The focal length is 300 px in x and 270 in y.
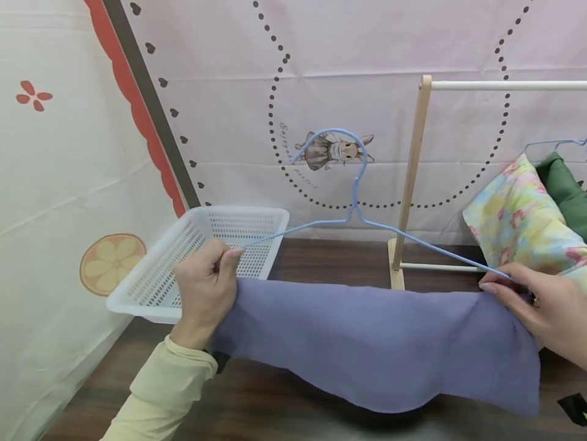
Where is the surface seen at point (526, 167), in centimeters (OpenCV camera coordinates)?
(46.5, -11.9, 53.5)

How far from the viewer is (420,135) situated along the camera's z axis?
0.432 metres

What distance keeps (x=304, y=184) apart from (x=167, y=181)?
0.311 metres

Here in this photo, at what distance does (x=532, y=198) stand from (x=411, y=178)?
219 mm

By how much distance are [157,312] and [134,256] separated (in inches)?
5.20

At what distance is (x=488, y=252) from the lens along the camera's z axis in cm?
56.1

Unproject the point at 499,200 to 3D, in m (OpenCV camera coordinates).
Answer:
(0.430, -0.047, 0.569)

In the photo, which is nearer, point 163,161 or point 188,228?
point 163,161

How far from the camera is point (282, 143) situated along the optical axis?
653mm

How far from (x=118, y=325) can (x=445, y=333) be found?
23.27 inches

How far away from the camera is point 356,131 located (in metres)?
0.607

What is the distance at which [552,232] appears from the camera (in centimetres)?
39.4

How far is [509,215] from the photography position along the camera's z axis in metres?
0.504

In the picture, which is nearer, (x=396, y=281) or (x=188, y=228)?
(x=396, y=281)

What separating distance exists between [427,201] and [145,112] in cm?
64.9

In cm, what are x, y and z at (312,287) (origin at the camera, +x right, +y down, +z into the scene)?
(2.4, 9.2, 36.7)

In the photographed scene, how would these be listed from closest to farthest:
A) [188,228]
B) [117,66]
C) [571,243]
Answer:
[571,243] → [117,66] → [188,228]

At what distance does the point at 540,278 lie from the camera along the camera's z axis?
0.866ft

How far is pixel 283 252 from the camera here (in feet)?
2.529

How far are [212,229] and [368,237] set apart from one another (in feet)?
1.341

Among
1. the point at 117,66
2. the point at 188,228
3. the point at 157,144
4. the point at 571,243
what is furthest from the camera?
the point at 188,228

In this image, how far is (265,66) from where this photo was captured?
56.2 cm
